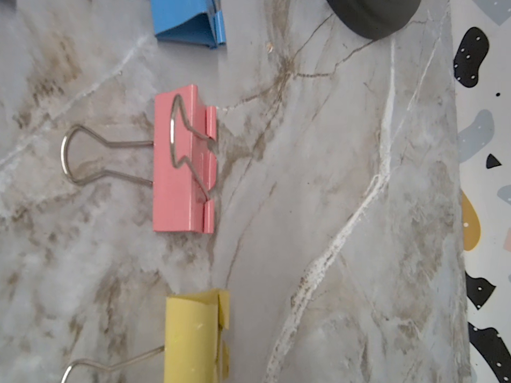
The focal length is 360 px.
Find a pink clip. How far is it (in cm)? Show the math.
Pixel: (185, 122)
Opposite edges: (183, 231), (187, 86)
Size in pixels = sqrt((187 - 183)**2 + (231 - 86)**2) = 145 px
Real size ~ 5.0 cm
Distance from the camera = focal length * real size / size in pixels = 360 * 5.0 / 145 = 12.4 cm
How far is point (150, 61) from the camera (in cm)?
14.7
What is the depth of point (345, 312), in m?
0.211
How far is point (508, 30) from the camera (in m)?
0.311
